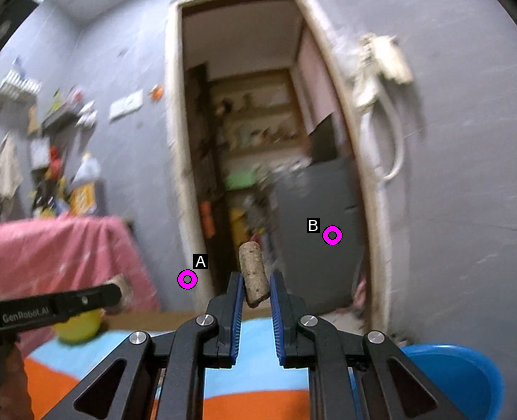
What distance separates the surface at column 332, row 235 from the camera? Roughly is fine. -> Approximately 112 centimetres
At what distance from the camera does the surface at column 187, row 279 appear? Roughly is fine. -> Approximately 76 centimetres
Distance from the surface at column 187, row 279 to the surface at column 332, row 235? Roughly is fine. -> Approximately 76 centimetres
